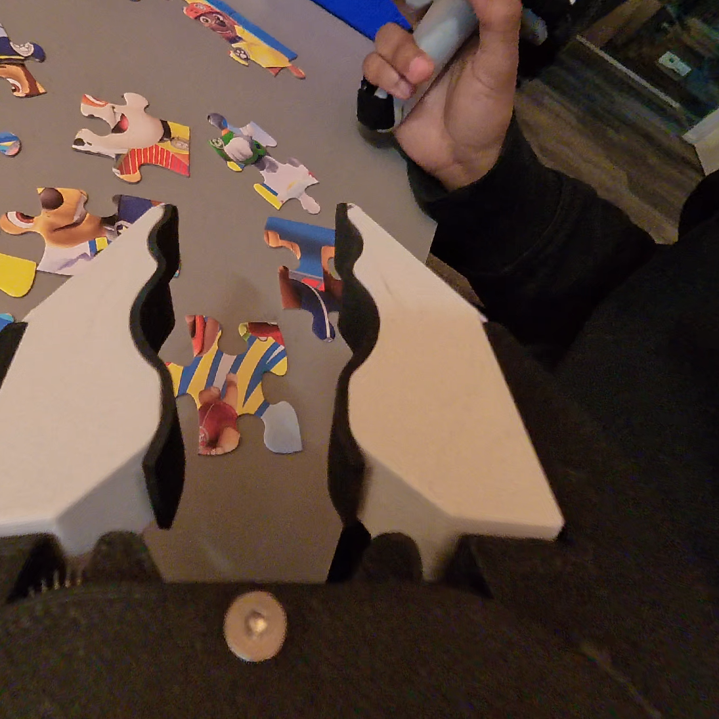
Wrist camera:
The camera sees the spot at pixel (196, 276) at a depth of 0.227 m.
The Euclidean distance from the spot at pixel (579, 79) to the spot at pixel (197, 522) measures 3.835 m.
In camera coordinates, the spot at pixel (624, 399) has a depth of 0.276 m.
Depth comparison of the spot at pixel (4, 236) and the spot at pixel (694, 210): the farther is the spot at pixel (694, 210).
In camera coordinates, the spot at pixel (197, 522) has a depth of 0.184 m.
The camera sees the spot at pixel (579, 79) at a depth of 3.278 m.
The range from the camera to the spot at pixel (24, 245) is 0.186 m.
